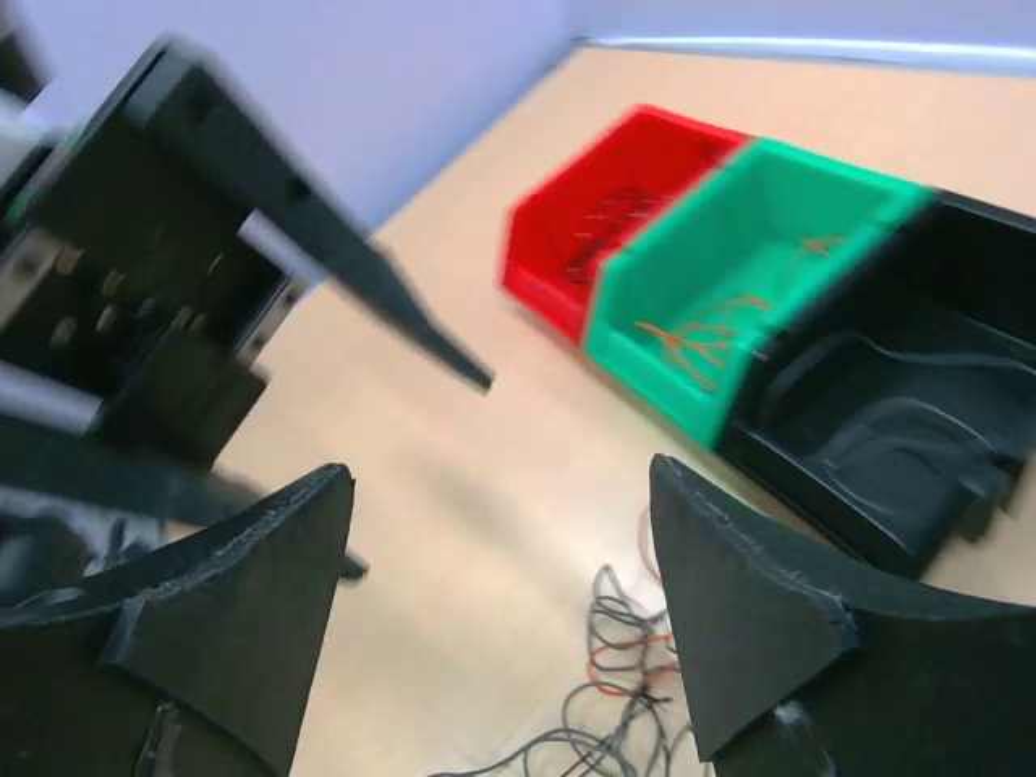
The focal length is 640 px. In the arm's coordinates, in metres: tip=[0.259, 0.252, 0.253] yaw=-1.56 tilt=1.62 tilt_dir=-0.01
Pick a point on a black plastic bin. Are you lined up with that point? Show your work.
Black plastic bin: pixel (883, 413)
Where the gripper would land if it went straight down: (707, 732)
Error right in the image: about 0.130 m
Error up in the image: about 0.148 m
Image right, in the arm's axes = (cos(yaw), sin(yaw)) = (cos(-1.56), sin(-1.56)) = (0.011, -1.000)
Image up, in the arm's axes = (-sin(yaw), cos(yaw)) = (1.000, 0.011)
Move = error right * image right + error up * image up = 0.130 * (0.011, -1.000) + 0.148 * (1.000, 0.011) = (0.149, -0.128) m
New position = tip + move = (0.259, 0.252) + (0.149, -0.128) = (0.408, 0.124) m
Length of the move = sqrt(0.149^2 + (-0.128)^2) = 0.196 m
Lined up (within 0.02 m)? 0.196 >= 0.02, so no
